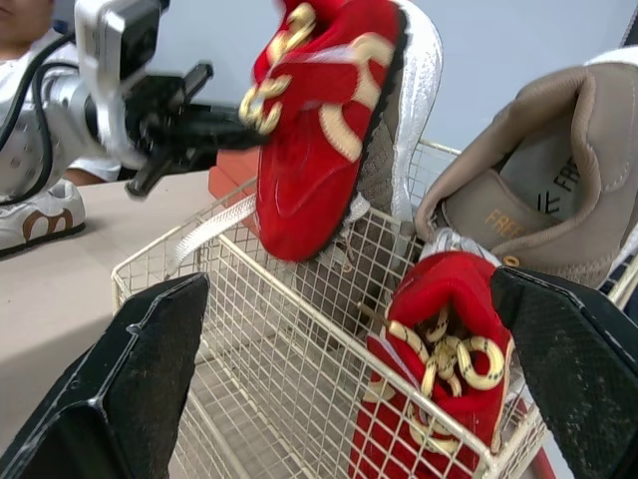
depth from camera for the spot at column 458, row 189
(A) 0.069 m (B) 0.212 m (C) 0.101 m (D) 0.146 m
B
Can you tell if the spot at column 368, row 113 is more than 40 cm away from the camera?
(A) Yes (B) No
B
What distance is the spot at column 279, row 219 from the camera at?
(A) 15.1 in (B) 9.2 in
B
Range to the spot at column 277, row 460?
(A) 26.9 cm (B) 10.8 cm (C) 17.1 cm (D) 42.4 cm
A
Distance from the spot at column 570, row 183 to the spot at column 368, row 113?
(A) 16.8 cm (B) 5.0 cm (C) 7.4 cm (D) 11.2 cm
D
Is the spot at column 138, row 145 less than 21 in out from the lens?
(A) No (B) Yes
B
